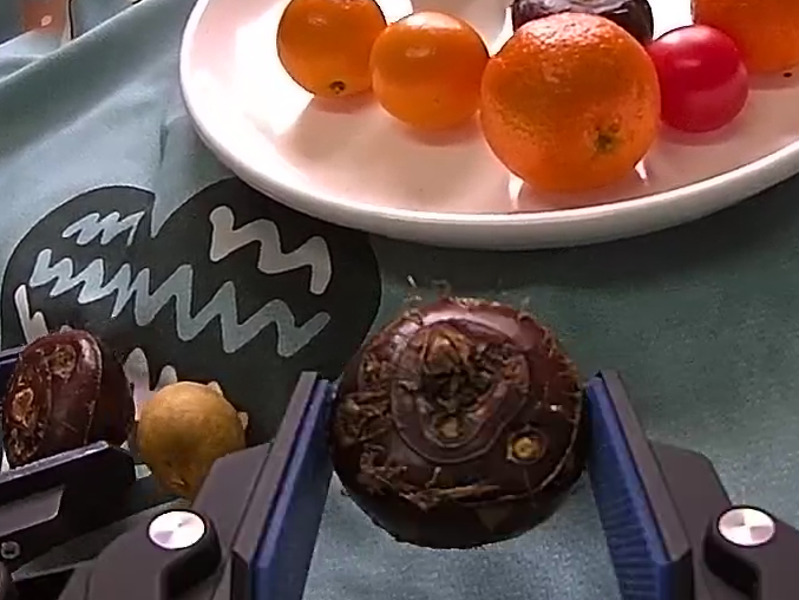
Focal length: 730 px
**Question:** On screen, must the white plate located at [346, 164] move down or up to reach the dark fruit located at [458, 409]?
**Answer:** Down.

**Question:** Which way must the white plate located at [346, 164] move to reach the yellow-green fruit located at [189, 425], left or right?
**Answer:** Left.

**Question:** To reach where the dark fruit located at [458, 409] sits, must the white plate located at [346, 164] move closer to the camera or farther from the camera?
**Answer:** Closer.

